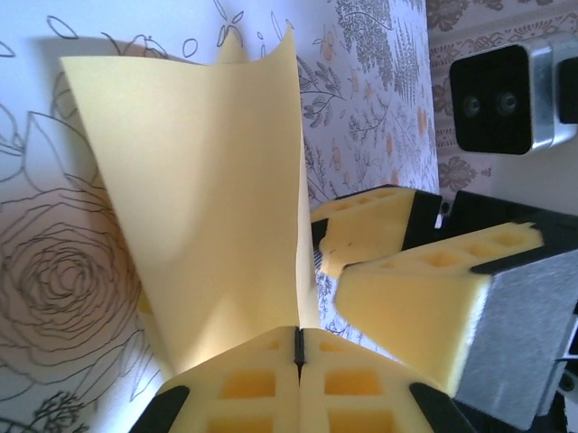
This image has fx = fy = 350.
- does the surface at <58, 363> sit closer to the lens than the surface at <333, 101> does
- yes
- does the surface at <135, 355> sit closer to the lens than the surface at <379, 384> does
- no
- does the surface at <556, 200> sit closer to the lens than the surface at <43, 158> does
- no
